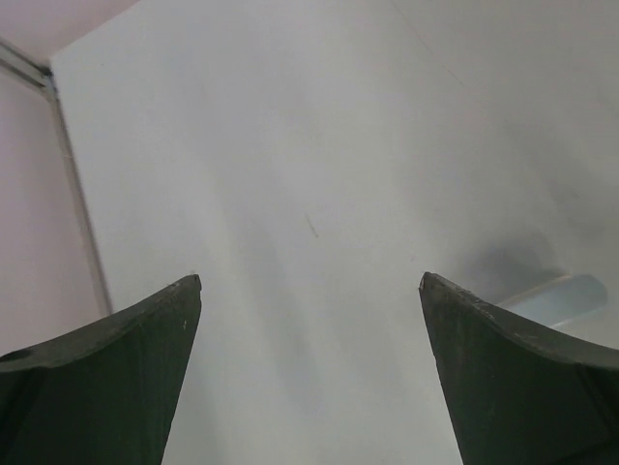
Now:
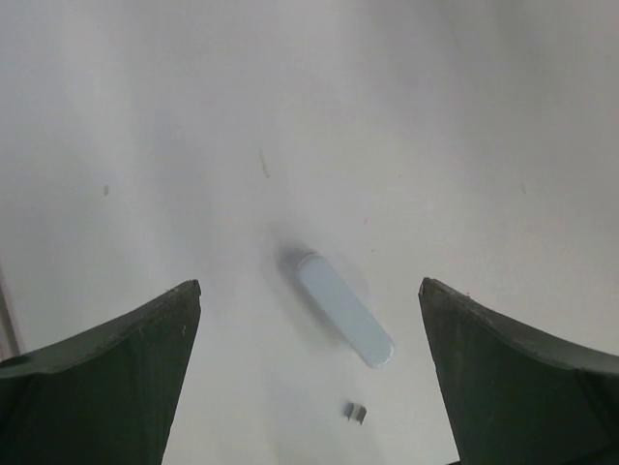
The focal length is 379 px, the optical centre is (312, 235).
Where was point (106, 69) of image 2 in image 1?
[187, 189]
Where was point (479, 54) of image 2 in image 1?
[484, 91]
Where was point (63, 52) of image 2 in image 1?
[159, 186]
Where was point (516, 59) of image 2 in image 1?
[523, 83]
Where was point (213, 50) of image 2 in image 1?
[258, 155]
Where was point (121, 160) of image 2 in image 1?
[202, 253]
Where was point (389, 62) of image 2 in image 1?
[401, 122]
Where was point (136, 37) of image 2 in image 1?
[204, 161]
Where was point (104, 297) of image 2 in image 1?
[199, 369]
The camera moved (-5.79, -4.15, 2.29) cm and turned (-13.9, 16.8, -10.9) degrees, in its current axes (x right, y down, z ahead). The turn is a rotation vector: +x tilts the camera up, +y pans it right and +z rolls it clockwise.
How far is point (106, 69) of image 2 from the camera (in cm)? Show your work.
Same point in image 1: (187, 189)
Lens distortion: small
Corrected for the turn = (187, 189) rotated by (13.9, -16.8, 10.9) degrees = (54, 33)
Parallax in x = 54 - 106 = -52 px
Pixels from centre = 54 - 312 = -258 px
Depth = (focal length * move right - pixels from centre * move ahead) / parallax = (379 * (-5.79) - (-258) * 2.29) / (-52) = (-2194.41 - (-590.82)) / (-52) = -1603.59 / (-52) = 30.8 cm
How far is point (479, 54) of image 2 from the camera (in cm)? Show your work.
Same point in image 1: (484, 91)
Lens distortion: small
Corrected for the turn = (484, 91) rotated by (13.9, -16.8, 10.9) degrees = (407, 22)
Parallax in x = 407 - 479 = -72 px
Pixels from centre = 407 - 312 = 95 px
Depth = (focal length * move right - pixels from centre * move ahead) / parallax = (379 * (-5.79) - 95 * 2.29) / (-72) = (-2194.41 - 217.55) / (-72) = -2411.96 / (-72) = 33.5 cm
